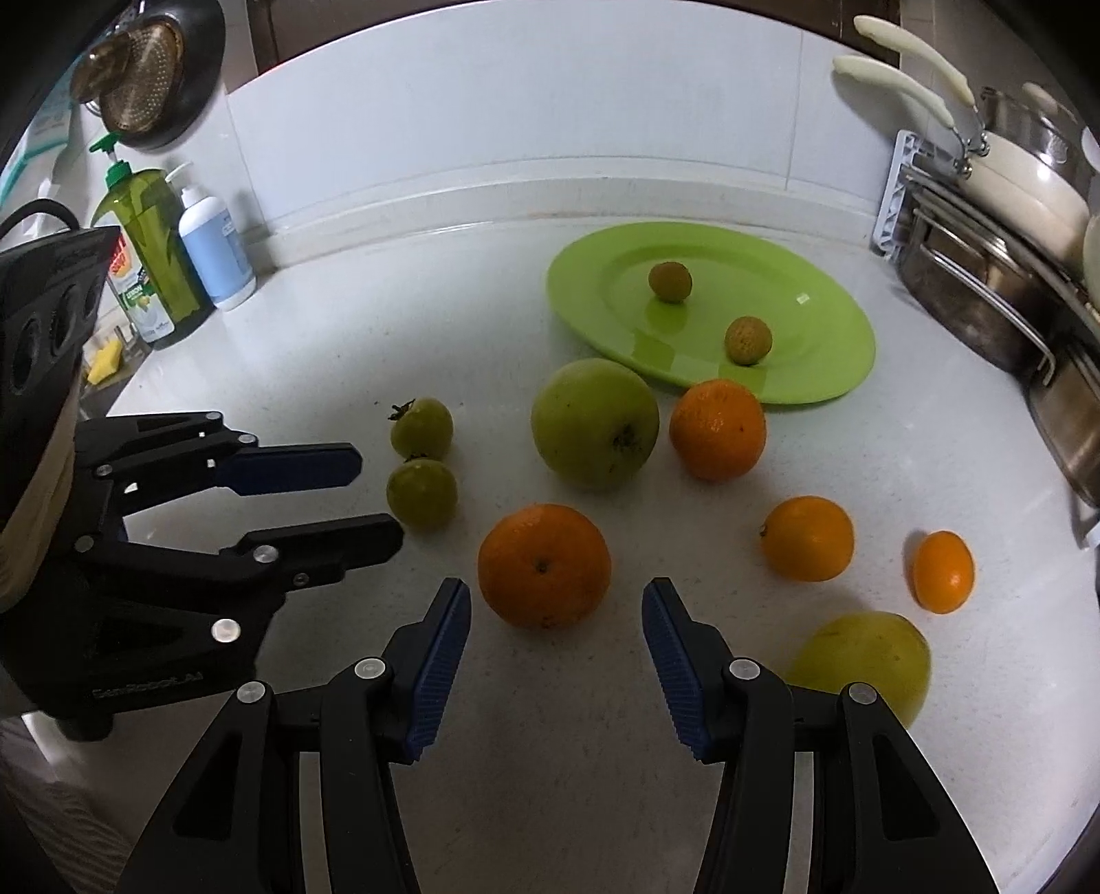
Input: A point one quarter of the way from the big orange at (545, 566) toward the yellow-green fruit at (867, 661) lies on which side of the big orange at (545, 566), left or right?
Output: right
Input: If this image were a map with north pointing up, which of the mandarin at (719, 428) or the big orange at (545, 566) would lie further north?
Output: the mandarin
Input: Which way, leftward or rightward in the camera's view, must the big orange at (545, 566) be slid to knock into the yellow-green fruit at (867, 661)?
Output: rightward
